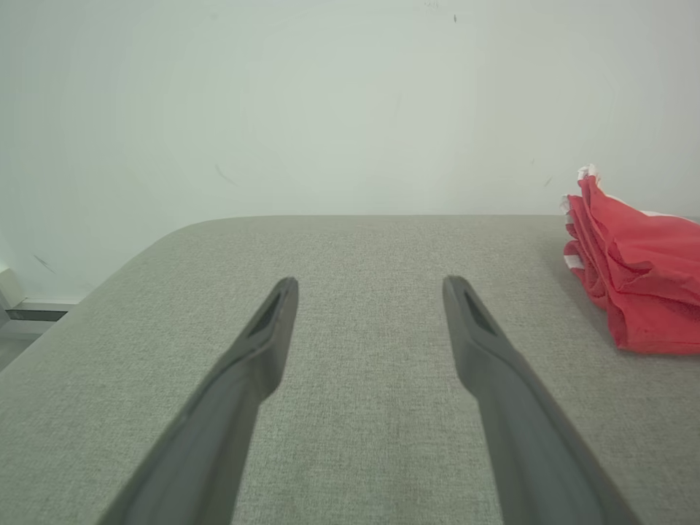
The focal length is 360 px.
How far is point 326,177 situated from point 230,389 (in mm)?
613

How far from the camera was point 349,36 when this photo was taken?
0.56 meters

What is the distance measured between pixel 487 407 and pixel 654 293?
0.803 feet

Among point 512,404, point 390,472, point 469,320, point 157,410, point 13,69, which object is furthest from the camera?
point 13,69

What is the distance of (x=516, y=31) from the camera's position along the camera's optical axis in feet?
1.73

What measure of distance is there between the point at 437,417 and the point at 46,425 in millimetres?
257

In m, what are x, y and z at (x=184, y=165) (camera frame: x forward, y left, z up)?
(0.667, 0.304, 0.178)

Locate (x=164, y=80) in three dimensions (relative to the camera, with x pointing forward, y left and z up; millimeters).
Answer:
(606, 309, 305)

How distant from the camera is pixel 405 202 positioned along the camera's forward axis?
0.66 meters

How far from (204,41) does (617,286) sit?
2.149 ft

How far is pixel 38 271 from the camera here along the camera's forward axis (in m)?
0.81

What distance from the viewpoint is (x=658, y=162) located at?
586mm

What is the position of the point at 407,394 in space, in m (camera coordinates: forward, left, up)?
(0.225, -0.038, -0.086)

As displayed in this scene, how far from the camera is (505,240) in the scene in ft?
1.28

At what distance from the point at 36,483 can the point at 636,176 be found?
0.85 metres

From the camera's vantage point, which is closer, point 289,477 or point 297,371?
point 289,477

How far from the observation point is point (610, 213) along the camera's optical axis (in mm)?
297

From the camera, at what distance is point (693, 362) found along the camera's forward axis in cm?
22.3

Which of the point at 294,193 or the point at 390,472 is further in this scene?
the point at 294,193

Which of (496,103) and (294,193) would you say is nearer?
(496,103)

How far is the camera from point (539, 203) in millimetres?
641

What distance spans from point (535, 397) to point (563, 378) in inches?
7.74

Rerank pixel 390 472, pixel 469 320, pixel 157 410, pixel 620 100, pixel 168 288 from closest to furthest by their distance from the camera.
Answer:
pixel 469 320
pixel 390 472
pixel 157 410
pixel 168 288
pixel 620 100
